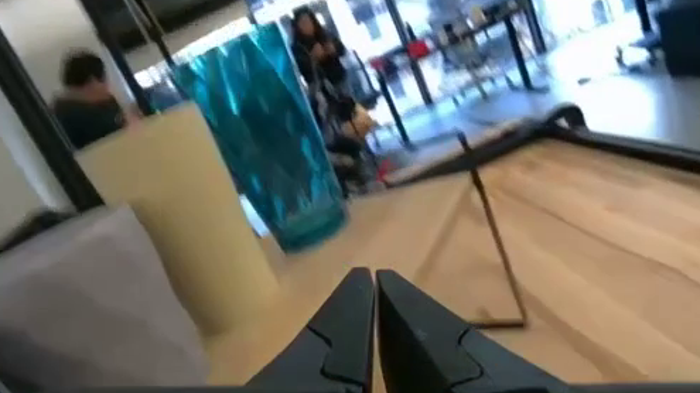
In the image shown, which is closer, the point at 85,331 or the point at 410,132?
the point at 85,331

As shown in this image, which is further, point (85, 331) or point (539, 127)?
point (539, 127)

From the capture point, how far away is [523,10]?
15.633ft

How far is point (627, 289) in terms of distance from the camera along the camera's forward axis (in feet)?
1.244

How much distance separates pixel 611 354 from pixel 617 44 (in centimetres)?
484.4

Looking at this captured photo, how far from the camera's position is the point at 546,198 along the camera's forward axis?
1.943 ft

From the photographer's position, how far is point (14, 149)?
3217 mm

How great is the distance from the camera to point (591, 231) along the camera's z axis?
47.9cm

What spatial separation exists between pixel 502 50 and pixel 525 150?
4526 mm

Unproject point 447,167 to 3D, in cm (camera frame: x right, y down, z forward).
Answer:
(17.0, -5.0, 81.5)

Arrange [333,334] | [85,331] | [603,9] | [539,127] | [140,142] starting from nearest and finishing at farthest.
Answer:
[333,334], [85,331], [140,142], [539,127], [603,9]

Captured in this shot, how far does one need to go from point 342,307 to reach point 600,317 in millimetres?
352

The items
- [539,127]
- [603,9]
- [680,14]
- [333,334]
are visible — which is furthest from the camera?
[603,9]

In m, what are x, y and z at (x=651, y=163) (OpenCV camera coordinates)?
(0.360, -0.039, 0.557)

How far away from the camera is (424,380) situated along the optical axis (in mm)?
72

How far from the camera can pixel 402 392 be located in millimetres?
84

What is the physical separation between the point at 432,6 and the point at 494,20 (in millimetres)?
649

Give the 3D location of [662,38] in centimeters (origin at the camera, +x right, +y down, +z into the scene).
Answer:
(226.2, -114.0, 339.5)

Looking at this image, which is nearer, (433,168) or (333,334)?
(333,334)

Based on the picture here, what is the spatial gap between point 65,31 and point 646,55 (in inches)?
185.67

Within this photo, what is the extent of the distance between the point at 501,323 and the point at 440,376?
1.213 feet

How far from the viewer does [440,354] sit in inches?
2.67

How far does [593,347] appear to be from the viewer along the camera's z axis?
33.8 centimetres
